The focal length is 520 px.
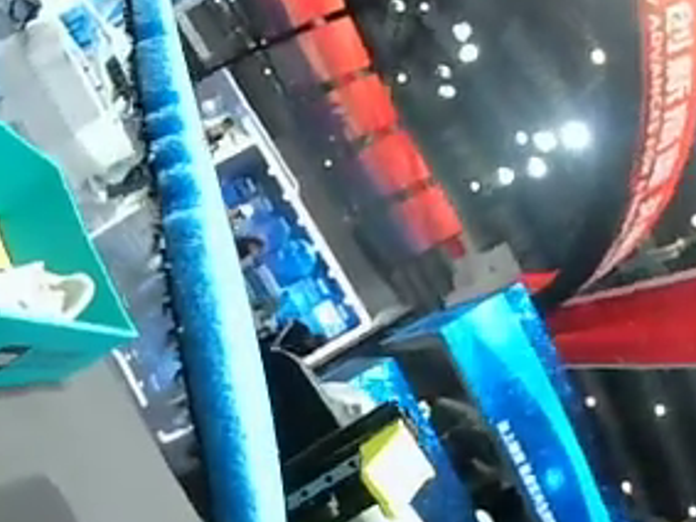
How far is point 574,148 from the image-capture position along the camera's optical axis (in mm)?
4495

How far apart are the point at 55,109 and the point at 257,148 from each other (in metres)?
2.572

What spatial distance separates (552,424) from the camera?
8.266ft

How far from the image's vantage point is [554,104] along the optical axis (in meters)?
4.475

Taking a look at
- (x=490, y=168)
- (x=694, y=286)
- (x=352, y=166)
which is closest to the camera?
(x=694, y=286)

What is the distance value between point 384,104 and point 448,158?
3.437 ft

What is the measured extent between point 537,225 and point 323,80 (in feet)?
10.087

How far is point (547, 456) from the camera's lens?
248.6cm

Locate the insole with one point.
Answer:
(202, 323)

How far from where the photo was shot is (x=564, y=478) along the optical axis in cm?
247.2

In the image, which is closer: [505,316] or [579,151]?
[505,316]

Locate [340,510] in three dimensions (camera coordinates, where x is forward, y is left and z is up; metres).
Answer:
(0.252, 0.002, -0.130)

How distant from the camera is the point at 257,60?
6.175m

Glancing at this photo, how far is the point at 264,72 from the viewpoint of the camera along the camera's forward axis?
6.174m

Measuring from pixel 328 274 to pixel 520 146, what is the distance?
2.626 metres

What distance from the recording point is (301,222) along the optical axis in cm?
613.9

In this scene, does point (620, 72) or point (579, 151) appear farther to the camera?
point (579, 151)

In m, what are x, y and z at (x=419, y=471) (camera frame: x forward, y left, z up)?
(0.183, -0.028, -0.078)
